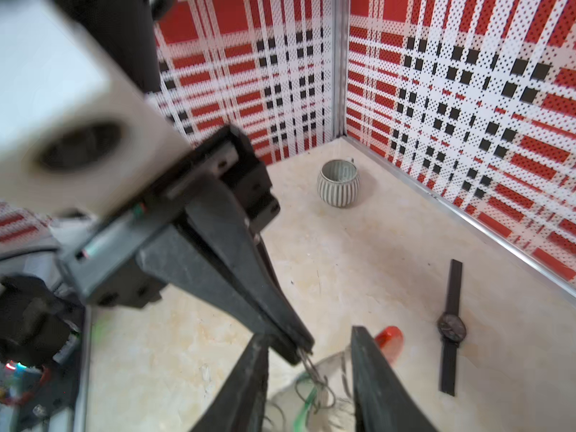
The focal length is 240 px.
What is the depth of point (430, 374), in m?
0.345
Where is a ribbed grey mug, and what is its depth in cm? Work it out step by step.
Location: (330, 185)
Endpoints: (336, 159), (340, 207)
Apparent size = √((340 - 336)² + (207 - 159)²) = 48 px
True size ≈ 11.2 cm
Depth = focal length · true size / apparent size = 240 · 11.2 / 48 = 56.0 cm
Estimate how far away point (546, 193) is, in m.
0.434
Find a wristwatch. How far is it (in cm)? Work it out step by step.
Location: (450, 324)
Endpoints: (438, 328), (465, 327)
Apparent size = √((465 - 438)² + (328 - 327)²) = 27 px
True size ≈ 4.2 cm
Depth = focal length · true size / apparent size = 240 · 4.2 / 27 = 37.3 cm
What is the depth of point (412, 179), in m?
0.675
